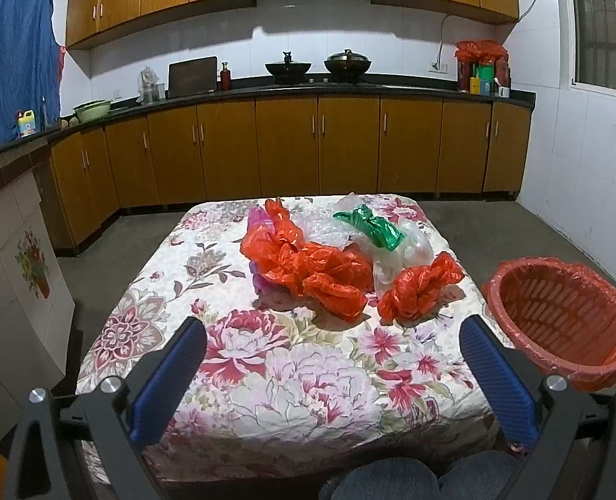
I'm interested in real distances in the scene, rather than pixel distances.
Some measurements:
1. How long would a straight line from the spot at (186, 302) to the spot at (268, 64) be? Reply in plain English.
In the real scene, the spot at (186, 302) and the spot at (268, 64) are separated by 1.87 m, point to point.
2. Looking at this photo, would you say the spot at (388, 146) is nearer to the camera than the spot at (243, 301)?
no
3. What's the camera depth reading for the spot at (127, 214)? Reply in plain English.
The spot at (127, 214) is at a depth of 2.07 m.
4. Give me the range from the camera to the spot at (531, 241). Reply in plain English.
Seen from the camera, the spot at (531, 241) lies at a depth of 1.46 m.
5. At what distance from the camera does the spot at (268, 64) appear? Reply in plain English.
By my estimate, the spot at (268, 64) is 1.75 m from the camera.
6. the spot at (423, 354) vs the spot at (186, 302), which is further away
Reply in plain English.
Out of the spot at (423, 354) and the spot at (186, 302), the one further from the camera is the spot at (186, 302).
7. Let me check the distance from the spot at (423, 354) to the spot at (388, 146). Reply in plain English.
From the spot at (423, 354) to the spot at (388, 146) it is 1.71 m.
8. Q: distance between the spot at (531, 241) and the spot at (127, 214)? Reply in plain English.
The 3D distance between the spot at (531, 241) and the spot at (127, 214) comes to 2.80 m.
